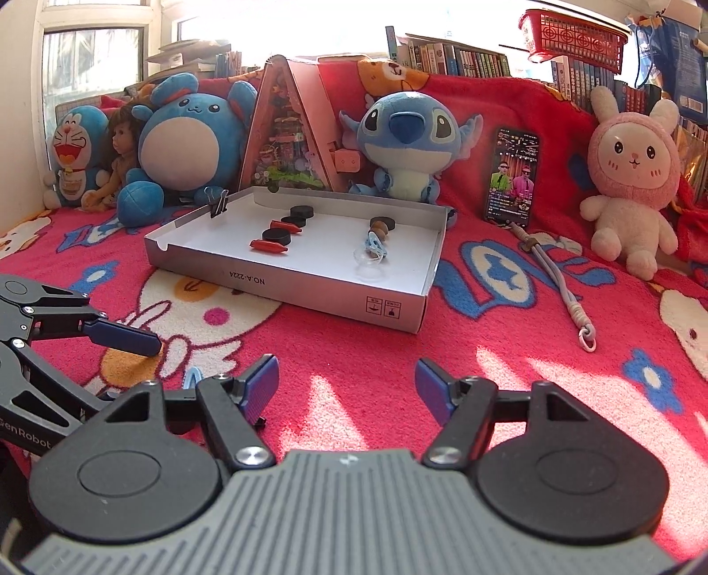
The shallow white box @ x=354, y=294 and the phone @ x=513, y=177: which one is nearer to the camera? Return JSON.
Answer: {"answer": "shallow white box"}
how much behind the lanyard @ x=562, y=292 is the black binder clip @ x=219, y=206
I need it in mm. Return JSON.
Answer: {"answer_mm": 130}
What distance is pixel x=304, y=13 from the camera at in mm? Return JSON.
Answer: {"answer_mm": 619}
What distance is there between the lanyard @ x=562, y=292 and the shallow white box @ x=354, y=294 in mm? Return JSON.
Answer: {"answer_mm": 218}
